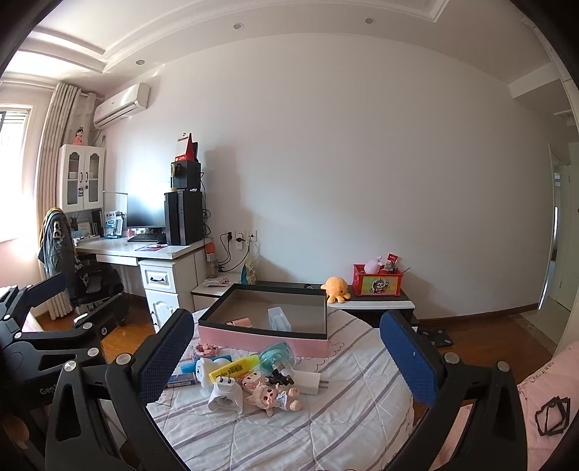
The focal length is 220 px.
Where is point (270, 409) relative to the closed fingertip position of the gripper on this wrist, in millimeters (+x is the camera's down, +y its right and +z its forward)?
(215, -25, 154)

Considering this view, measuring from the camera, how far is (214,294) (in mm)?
1370

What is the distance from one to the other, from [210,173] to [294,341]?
5.141 feet

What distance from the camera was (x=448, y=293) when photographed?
154.2 centimetres

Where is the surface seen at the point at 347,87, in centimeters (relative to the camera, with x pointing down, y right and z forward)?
(-126.0, 48.5, 137.1)

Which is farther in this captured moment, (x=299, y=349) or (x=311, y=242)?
(x=311, y=242)

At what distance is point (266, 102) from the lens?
147.8 centimetres

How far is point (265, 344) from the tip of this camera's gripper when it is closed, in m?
0.34

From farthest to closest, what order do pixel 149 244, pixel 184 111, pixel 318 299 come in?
pixel 184 111, pixel 149 244, pixel 318 299

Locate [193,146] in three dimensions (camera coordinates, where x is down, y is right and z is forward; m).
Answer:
(-0.751, -0.683, 1.437)

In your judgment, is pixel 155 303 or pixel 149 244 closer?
pixel 155 303

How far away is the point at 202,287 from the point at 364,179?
1.38 m

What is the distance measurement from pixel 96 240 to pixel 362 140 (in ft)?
8.53

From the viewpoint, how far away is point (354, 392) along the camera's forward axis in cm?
31.0

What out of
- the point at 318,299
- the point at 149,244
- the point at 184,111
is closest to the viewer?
the point at 318,299

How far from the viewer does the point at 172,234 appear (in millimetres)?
1392

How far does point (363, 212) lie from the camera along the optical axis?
1.54 meters

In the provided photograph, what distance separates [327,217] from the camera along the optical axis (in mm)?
1580

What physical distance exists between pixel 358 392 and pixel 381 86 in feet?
6.44

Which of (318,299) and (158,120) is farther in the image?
(158,120)

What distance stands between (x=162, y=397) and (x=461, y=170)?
7.153ft

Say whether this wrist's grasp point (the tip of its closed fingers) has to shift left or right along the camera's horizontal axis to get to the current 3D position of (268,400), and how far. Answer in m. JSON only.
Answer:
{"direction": "left", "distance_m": 0.026}

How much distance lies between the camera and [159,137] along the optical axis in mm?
1639

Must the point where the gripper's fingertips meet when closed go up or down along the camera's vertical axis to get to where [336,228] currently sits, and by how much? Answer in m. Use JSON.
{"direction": "up", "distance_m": 0.176}

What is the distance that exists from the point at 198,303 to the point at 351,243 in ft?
3.82

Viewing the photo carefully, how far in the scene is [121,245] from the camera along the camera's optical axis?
1459 mm

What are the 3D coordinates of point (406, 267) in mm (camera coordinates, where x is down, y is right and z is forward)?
(154, 945, 1561)
